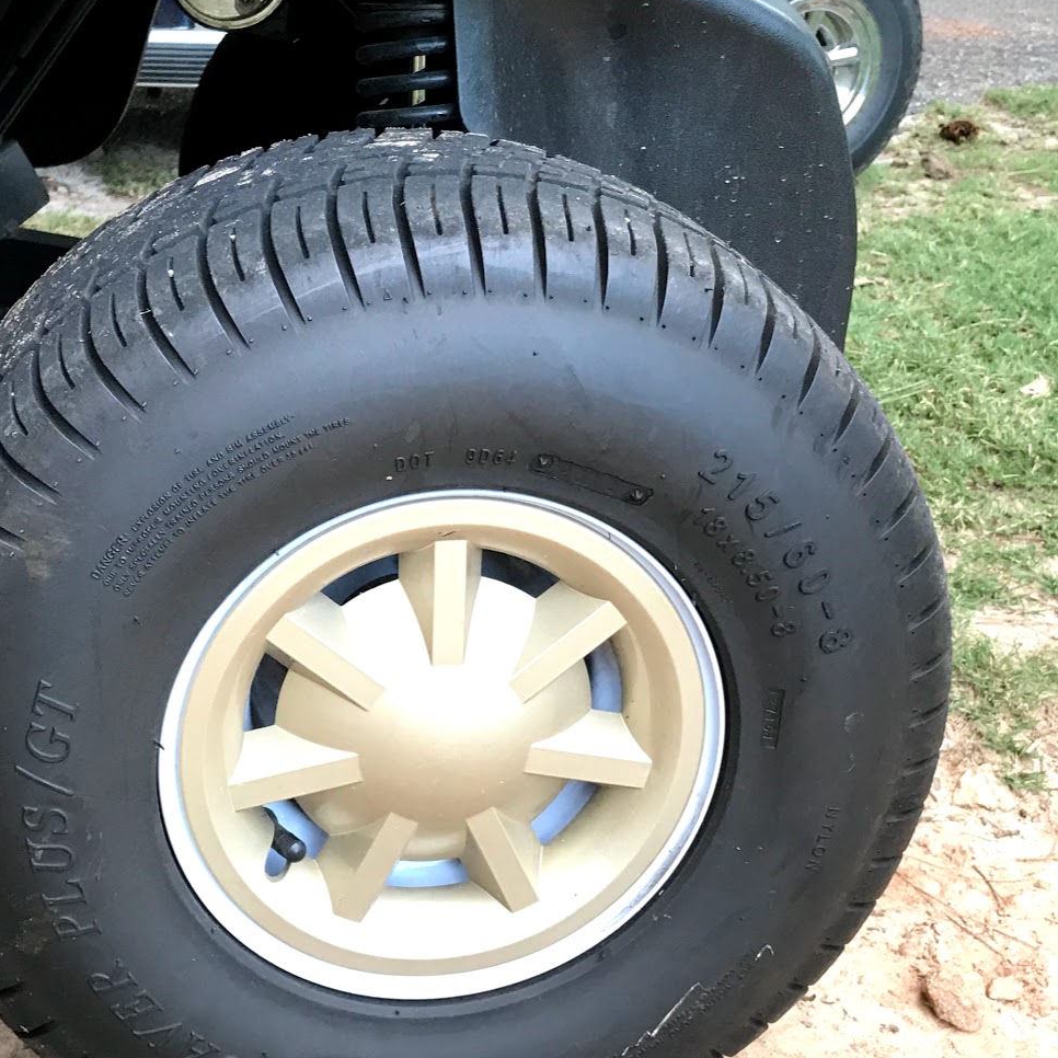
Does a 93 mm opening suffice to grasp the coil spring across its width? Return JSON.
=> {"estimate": true}
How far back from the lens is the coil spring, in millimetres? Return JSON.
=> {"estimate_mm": 1265}
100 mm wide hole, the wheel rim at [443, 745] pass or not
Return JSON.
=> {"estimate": false}
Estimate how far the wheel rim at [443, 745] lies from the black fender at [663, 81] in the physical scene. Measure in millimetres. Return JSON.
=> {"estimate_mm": 356}
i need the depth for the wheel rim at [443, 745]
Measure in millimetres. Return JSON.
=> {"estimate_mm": 1070}
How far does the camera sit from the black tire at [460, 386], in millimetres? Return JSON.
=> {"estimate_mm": 1010}
